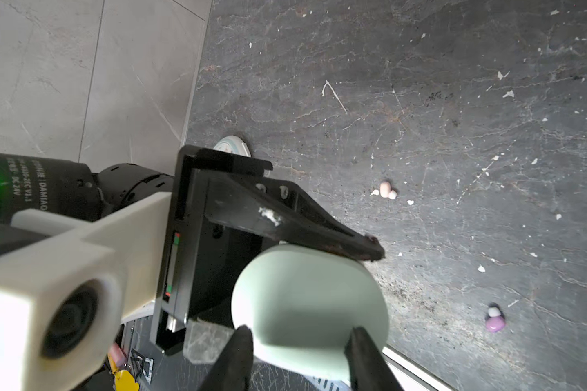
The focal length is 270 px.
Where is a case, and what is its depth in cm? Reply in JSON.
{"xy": [308, 306], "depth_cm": 10.0}
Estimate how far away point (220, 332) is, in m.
0.122
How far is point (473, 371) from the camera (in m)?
0.347
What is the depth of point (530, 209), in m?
0.320
